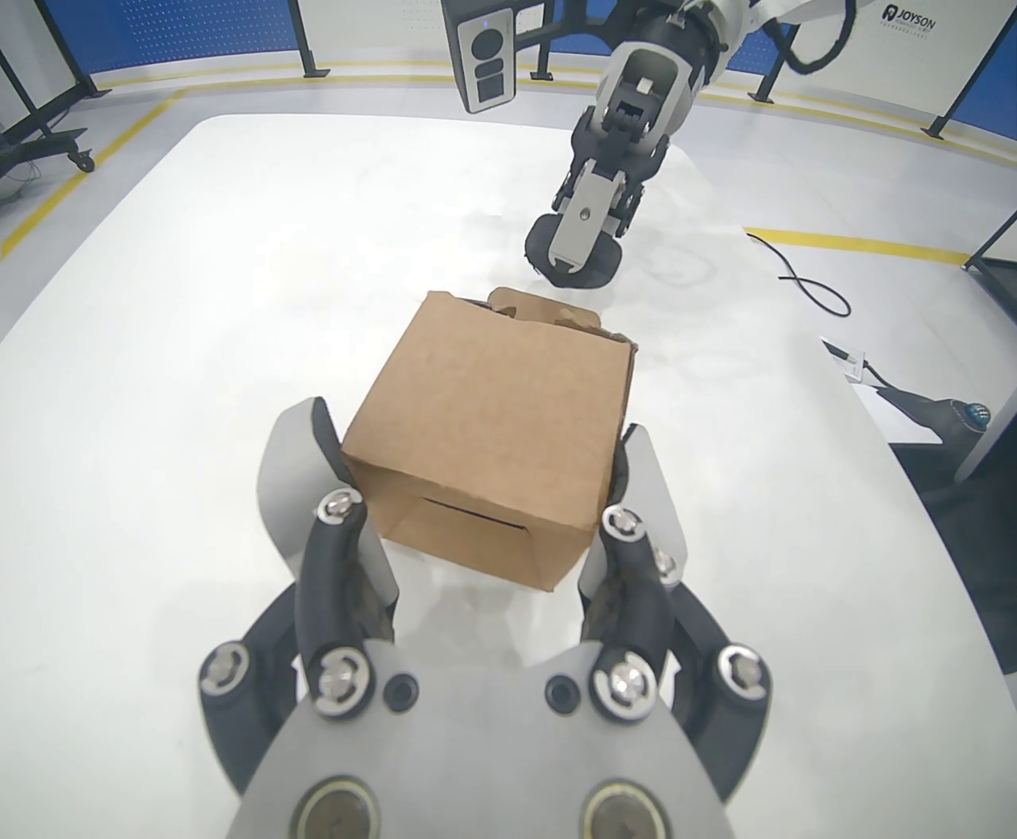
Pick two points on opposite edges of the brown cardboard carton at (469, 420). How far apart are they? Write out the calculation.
True span: about 8.0 cm
Edge pixels: (370, 389), (612, 466)
Apparent span = sqrt((612 - 370)^2 + (466 - 389)^2) = 254 px
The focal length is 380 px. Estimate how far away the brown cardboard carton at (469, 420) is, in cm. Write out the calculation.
Depth = focal length * true span / apparent span = 380 * 8.0 / 254 = 12.0 cm
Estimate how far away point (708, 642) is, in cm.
7.3
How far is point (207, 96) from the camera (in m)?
2.074
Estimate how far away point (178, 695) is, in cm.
14.0
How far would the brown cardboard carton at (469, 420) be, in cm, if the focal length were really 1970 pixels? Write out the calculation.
Depth = focal length * true span / apparent span = 1970 * 8.0 / 254 = 62.0 cm
